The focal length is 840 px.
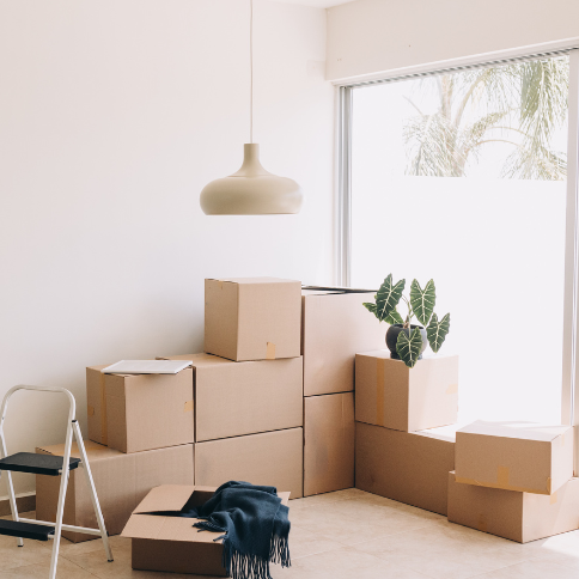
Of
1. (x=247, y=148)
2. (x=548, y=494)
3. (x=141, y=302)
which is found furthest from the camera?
(x=141, y=302)

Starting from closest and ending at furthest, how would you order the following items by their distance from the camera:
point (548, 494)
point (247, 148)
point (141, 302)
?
point (247, 148), point (548, 494), point (141, 302)

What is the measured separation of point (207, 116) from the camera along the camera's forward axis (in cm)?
445

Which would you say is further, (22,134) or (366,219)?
(366,219)

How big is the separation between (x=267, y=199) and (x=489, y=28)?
79.8 inches

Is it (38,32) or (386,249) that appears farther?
(386,249)

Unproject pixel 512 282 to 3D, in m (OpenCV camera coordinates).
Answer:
(1.08, -0.03, 4.05)

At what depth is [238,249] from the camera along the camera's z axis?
4582 millimetres

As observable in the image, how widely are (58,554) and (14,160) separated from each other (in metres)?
1.78

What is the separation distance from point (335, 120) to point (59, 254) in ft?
6.10

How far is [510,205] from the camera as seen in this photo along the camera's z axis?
405 cm

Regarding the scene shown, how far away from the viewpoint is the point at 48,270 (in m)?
3.99

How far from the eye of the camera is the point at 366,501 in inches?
164

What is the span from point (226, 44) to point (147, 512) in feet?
8.21

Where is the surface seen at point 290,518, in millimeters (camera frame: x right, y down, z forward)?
(3, 1066, 3887)

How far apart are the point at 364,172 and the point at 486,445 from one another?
1944mm

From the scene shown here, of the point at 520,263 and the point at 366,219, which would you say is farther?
the point at 366,219

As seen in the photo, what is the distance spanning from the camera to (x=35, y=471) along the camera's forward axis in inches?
122

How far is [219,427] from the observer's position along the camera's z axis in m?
3.92

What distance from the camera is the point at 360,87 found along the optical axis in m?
4.88

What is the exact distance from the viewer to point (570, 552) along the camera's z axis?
3.44 meters

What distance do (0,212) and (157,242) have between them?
800 mm

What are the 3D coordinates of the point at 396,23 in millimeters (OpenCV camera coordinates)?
(566, -1407, 4450)
